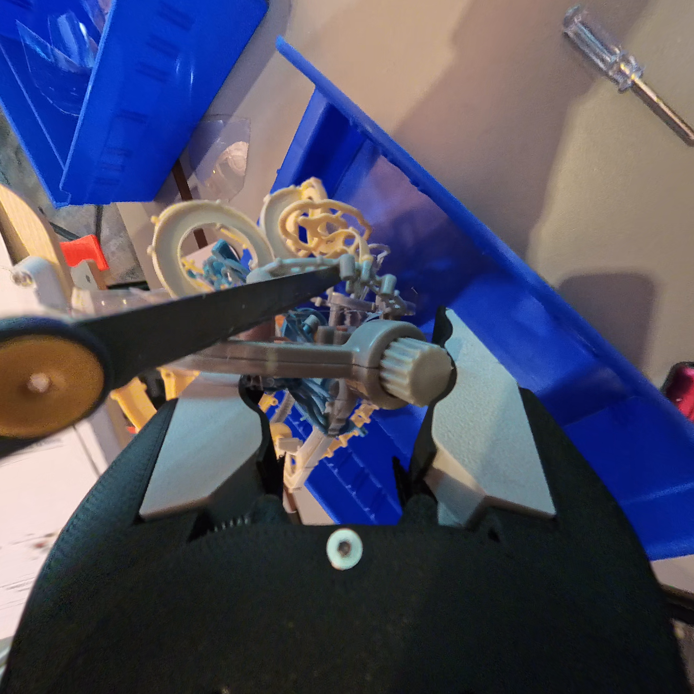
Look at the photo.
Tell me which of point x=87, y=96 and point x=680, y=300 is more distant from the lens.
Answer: point x=87, y=96
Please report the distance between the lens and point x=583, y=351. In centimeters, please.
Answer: 19.3cm
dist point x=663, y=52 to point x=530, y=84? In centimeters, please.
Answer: 5.6cm
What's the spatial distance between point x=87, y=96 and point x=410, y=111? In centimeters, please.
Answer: 24.7cm
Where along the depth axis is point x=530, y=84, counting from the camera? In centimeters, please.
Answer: 17.0cm
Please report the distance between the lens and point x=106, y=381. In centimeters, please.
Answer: 6.2cm
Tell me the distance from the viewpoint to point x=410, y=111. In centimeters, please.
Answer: 20.5cm
